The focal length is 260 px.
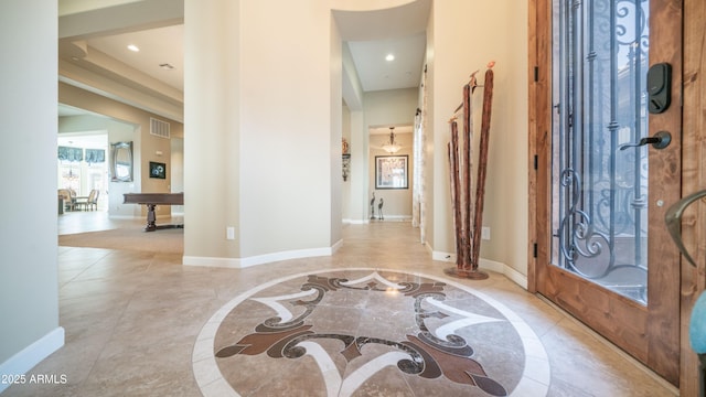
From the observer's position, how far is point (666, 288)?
3.21 ft

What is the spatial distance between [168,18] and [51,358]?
3910mm

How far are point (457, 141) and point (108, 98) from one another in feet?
28.5

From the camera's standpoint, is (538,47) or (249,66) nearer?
(538,47)

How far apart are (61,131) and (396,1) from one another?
11505 mm

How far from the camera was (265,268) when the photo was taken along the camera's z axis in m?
2.58

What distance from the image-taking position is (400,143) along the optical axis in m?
8.41

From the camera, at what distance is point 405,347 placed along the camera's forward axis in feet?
3.95

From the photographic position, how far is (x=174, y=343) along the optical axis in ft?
4.09

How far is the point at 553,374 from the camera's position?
3.35 ft

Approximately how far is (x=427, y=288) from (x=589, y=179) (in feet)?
4.09

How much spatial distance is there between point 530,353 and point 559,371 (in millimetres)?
126

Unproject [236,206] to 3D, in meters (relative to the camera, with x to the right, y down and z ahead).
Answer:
(-1.19, 0.08, 2.62)

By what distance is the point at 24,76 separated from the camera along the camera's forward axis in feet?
3.45

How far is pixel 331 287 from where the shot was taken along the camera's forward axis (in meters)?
2.04

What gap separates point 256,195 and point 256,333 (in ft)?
5.46

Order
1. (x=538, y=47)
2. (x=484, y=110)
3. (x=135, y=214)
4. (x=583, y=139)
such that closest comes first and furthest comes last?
(x=583, y=139)
(x=538, y=47)
(x=484, y=110)
(x=135, y=214)

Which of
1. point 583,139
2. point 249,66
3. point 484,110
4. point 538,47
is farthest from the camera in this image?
point 249,66

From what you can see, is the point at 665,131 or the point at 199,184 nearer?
the point at 665,131

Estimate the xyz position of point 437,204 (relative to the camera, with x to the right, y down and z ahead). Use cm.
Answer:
(95, 7, 288)

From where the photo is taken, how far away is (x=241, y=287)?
2.05 metres

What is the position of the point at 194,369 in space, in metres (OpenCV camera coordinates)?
(-0.65, 0.70, 1.05)
